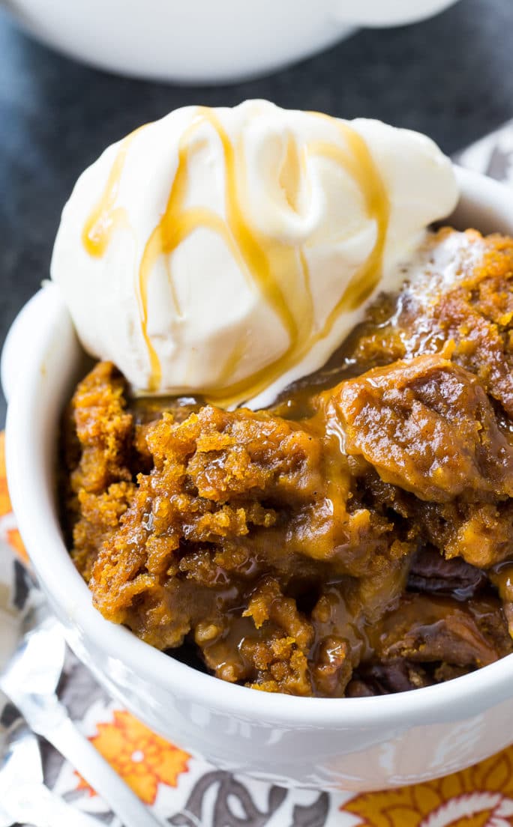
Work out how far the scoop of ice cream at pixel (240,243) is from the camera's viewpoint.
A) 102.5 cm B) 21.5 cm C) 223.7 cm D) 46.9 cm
B) 21.5 cm
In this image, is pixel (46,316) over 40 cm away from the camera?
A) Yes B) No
B) No
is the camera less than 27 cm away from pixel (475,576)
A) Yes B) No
A) Yes
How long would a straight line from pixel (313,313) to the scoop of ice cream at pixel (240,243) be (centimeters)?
1.7 cm.
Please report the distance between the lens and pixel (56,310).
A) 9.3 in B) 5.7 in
A) 9.3 in
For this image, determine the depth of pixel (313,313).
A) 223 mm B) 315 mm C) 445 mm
A) 223 mm
